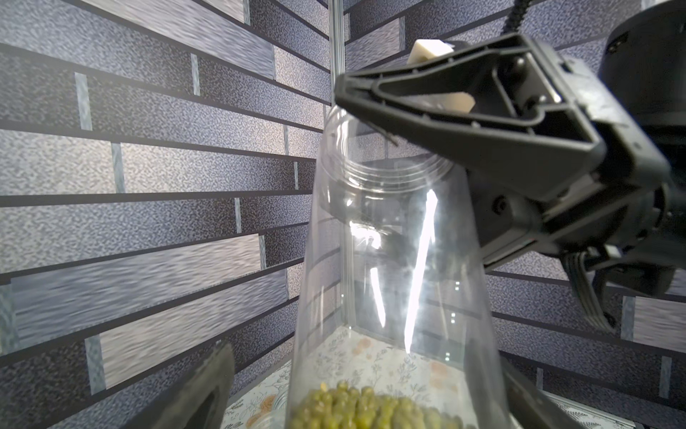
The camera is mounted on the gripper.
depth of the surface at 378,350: 74 millimetres.
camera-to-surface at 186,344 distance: 441 millimetres.
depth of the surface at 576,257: 115 millimetres.
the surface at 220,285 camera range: 491 millimetres.
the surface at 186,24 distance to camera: 437 millimetres.
